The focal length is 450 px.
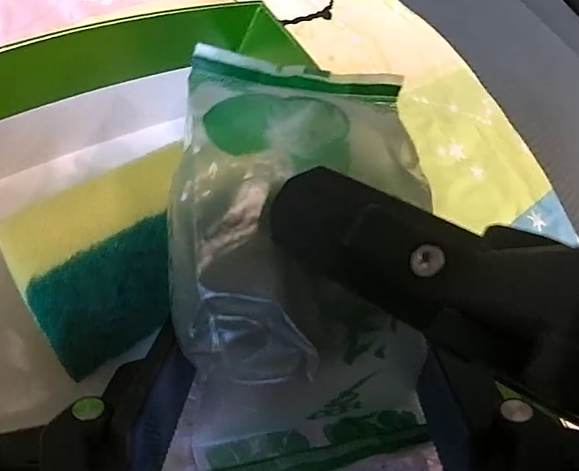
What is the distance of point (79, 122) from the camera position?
16.6 cm

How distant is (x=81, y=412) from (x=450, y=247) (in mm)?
73

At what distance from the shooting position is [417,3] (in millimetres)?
423

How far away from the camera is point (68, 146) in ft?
0.57

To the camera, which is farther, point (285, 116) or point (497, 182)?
point (497, 182)

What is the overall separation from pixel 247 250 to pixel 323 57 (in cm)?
25.7

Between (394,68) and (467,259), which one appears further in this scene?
(394,68)

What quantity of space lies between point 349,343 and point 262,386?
23 millimetres

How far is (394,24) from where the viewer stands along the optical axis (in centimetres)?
34.0

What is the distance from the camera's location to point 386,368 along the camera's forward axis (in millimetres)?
103

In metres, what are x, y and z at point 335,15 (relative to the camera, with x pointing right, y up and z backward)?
(0.036, 0.178, -0.326)

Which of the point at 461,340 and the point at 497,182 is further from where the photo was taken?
the point at 497,182

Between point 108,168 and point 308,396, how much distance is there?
0.451ft

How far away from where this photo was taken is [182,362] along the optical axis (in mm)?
96

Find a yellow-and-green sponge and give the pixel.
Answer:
(88, 266)

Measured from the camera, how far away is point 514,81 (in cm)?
43.5

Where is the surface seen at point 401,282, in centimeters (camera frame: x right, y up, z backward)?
(1.7, -0.7, -6.7)

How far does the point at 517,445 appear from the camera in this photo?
2.58 inches
